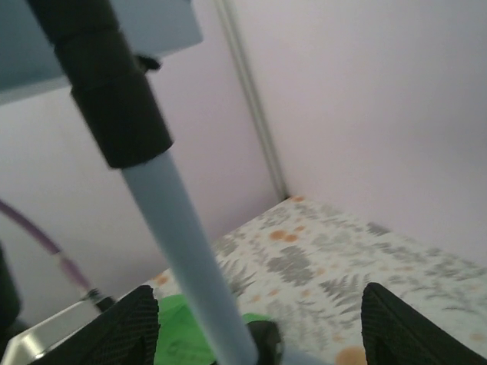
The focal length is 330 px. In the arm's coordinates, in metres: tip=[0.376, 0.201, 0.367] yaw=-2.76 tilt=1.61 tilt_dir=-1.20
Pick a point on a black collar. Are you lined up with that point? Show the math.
Black collar: at (113, 100)
Where the gripper would land if lowered vertically: below the picture
Gap right in the picture ≈ -0.028 m
Gap up in the picture ≈ 0.024 m
Picture right, in the arm's axes = (cos(yaw), sin(yaw)) = (cos(-2.76), sin(-2.76)) = (-0.928, -0.372)
Picture up, in the arm's axes = (-sin(yaw), cos(yaw)) = (0.372, -0.928)
Move = gap right * picture right + gap up * picture up = -0.028 * (-0.928, -0.372) + 0.024 * (0.372, -0.928) = (0.035, -0.012) m
Target = tip + move = (0.376, 0.201) + (0.035, -0.012) = (0.411, 0.189) m
Length of the move = sqrt(0.035^2 + (-0.012)^2) = 0.037 m
Lined up (within 0.02 m)? 0.037 >= 0.02, so no
